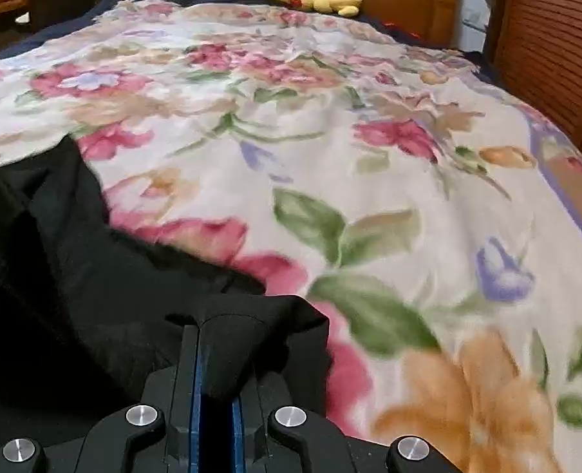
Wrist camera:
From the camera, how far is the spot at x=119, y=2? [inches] ~48.2in.
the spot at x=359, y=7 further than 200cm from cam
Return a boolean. False
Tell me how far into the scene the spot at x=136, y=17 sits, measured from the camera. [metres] ~1.135m.
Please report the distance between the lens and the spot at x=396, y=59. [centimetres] ~96.8cm.
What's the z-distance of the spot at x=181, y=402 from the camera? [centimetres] ~8.2cm.
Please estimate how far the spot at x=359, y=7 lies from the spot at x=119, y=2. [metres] ~0.883m.
